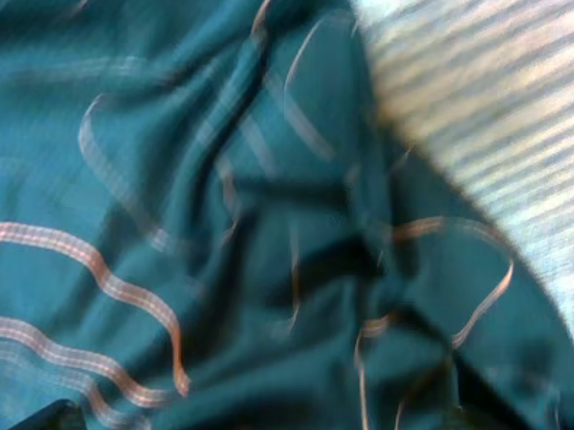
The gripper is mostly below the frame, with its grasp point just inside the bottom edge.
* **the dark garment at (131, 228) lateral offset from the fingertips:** left: 4 cm
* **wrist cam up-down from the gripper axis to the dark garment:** up: 2 cm
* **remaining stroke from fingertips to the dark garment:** 7 cm
